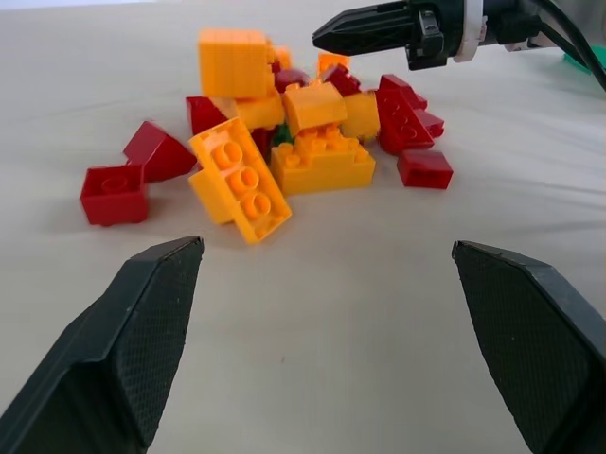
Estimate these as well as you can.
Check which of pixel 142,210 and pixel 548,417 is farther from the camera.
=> Pixel 142,210.
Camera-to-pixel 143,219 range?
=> 204 millimeters.
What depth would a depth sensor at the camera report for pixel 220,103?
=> 232 millimeters.
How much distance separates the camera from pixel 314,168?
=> 232 millimeters.
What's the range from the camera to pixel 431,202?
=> 248 millimeters.
